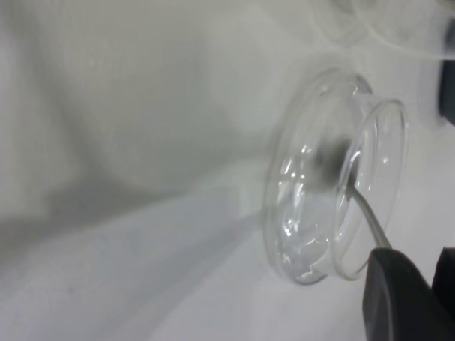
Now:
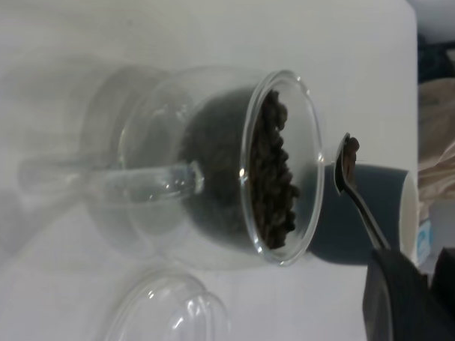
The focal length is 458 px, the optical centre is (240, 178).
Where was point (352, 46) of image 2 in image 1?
out of view
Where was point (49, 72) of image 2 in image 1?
out of view
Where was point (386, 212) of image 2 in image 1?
out of view
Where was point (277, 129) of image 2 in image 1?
out of view
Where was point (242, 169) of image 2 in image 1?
out of view
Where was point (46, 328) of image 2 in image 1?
[224, 98]
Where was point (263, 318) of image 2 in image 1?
[394, 177]
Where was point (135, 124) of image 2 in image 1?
out of view
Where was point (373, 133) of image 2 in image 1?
out of view
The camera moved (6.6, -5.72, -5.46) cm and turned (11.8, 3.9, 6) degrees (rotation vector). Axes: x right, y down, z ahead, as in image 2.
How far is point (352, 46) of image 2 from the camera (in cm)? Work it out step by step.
Same point in image 1: out of view, so can't triangulate
Depth ≈ 53.7 cm
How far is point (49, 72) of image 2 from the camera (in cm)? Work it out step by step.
Same point in image 1: out of view, so can't triangulate
Depth ≈ 19.2 cm
